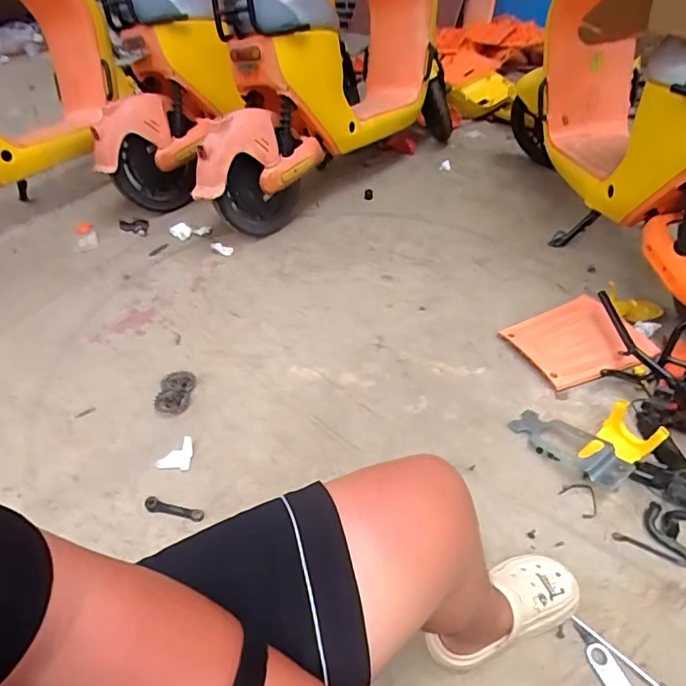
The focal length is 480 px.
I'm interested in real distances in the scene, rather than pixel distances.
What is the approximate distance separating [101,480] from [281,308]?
647 millimetres

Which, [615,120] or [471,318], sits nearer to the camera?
[471,318]

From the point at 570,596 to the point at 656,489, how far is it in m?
0.334

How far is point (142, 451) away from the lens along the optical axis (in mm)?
1109

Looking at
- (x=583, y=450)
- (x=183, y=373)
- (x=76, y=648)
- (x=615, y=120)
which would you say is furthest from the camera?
(x=615, y=120)

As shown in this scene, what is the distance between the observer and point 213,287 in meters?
1.545

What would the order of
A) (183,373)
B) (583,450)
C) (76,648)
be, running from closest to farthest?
(76,648) < (583,450) < (183,373)

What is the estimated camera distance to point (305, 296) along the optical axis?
4.827 ft

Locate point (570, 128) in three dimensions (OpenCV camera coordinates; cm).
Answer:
(81.5, -76.7, 173.6)

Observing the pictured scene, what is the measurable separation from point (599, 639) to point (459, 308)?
0.879m

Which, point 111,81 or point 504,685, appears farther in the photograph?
point 111,81

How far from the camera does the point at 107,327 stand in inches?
55.50

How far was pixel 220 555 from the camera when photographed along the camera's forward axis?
1.447ft

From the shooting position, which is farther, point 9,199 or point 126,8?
point 9,199

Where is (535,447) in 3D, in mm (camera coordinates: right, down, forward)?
(430, 234, 1083)

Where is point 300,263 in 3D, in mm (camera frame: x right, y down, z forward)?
(-138, -261, 1597)

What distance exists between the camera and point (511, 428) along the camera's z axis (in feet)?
3.698

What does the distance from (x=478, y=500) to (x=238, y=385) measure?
0.636m

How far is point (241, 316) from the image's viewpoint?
1403mm

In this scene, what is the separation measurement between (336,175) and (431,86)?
59.5 cm

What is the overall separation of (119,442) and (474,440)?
82.6 centimetres

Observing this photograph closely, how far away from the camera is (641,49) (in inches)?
64.19

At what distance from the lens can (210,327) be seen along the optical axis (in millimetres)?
1375
